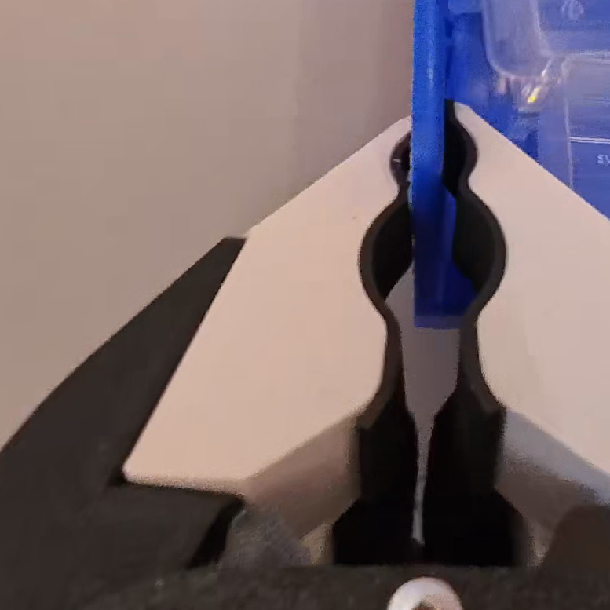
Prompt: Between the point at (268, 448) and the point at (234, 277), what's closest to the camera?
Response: point at (268, 448)

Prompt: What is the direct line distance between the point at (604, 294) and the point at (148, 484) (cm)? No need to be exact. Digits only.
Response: 6

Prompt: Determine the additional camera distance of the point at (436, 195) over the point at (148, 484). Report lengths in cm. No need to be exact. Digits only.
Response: 5

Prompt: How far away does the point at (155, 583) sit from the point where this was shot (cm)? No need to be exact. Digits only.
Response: 6

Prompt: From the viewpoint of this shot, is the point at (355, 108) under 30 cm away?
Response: yes

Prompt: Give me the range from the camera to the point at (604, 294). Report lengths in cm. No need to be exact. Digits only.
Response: 8

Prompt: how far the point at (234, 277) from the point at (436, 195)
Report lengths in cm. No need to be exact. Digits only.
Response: 5

